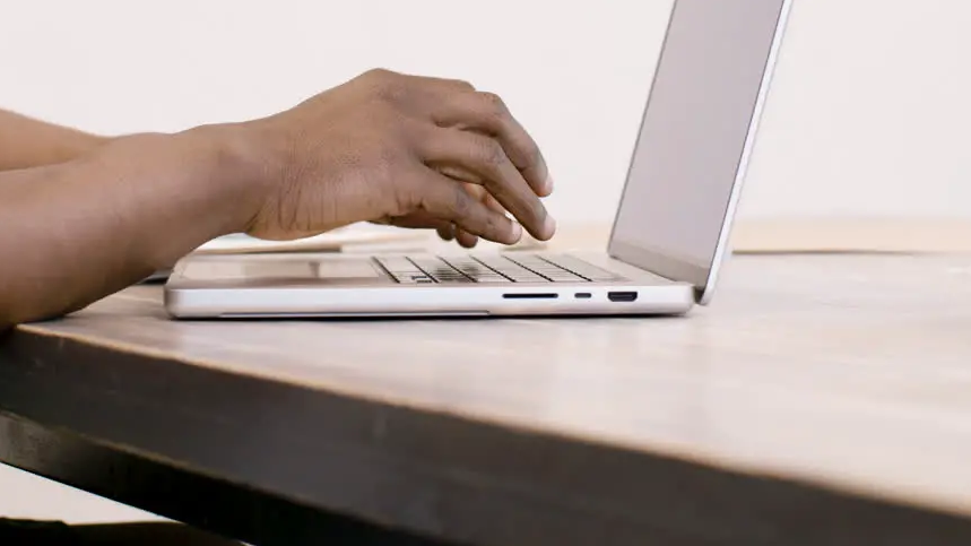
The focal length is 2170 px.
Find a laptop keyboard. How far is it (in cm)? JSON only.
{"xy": [493, 269], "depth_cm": 91.7}
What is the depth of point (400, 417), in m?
0.603
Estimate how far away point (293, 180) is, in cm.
85.4
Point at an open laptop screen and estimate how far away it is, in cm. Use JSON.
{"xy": [722, 37], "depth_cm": 93.6}
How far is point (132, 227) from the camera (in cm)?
79.9
